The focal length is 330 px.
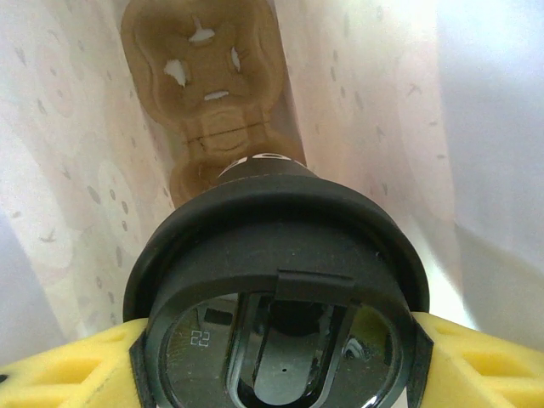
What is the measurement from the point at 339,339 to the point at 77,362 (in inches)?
2.29

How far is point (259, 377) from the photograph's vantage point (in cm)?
8.1

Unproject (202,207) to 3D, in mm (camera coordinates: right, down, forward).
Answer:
(-17, 1, 79)

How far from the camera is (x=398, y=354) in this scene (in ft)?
0.262

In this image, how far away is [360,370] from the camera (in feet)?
0.278

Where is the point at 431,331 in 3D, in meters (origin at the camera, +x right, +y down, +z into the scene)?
(0.037, 0.030, 0.078)

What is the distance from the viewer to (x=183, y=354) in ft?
0.256

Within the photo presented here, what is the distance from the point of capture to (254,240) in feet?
0.246

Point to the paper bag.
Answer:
(76,170)

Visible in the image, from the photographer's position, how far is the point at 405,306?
74mm

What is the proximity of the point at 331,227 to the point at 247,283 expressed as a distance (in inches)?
1.03

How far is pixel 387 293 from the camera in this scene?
71mm

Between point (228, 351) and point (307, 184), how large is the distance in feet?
0.146

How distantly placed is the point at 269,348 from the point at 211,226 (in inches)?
1.27

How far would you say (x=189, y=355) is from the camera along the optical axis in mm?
78
